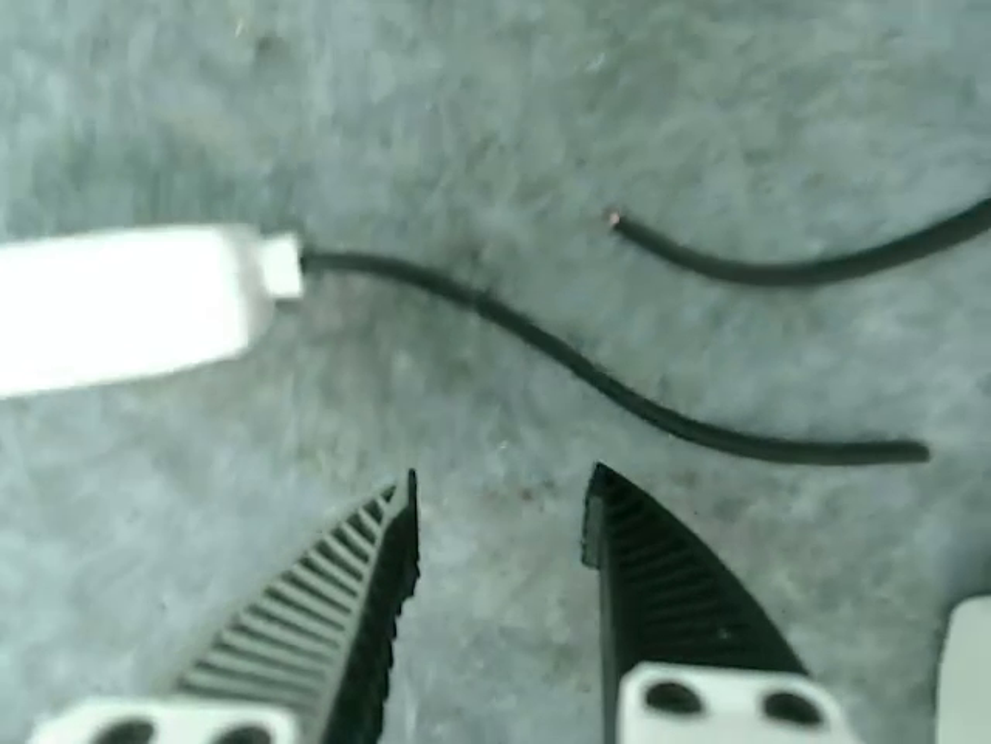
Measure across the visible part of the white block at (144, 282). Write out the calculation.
Real span ≈ 2.2 cm
Endpoints: (137, 227), (156, 375)
Span in pixels = √((156 − 137)² + (375 − 227)²) = 149 px
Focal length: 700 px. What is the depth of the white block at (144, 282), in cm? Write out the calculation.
Distance from the camera = focal length × real span / span in pixels = 700 × 2.2 / 149 = 10.3 cm
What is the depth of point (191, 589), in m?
0.144
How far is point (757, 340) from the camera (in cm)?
13.9
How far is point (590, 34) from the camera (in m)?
0.124
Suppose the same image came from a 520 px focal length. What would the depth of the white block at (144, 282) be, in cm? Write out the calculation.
Distance from the camera = focal length × real span / span in pixels = 520 × 2.2 / 149 = 7.7 cm
